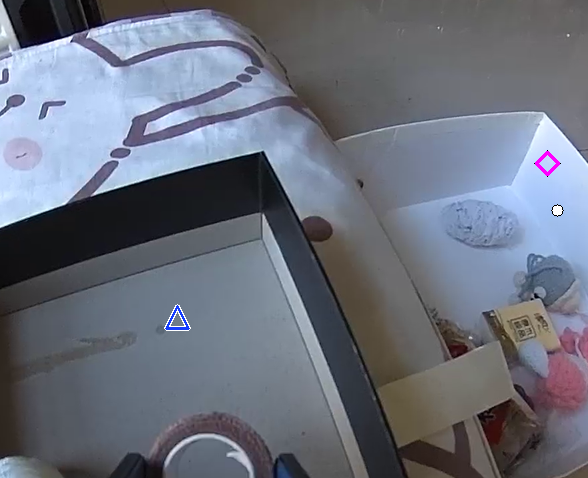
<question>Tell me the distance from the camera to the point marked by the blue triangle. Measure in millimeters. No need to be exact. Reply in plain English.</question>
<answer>In this image, the depth of the point marked by the blue triangle is roughly 258 millimeters.</answer>
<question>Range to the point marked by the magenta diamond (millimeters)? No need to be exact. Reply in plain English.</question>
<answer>The point marked by the magenta diamond appears at a camera distance of 497 millimeters.</answer>
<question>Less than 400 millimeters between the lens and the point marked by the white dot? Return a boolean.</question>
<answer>False</answer>
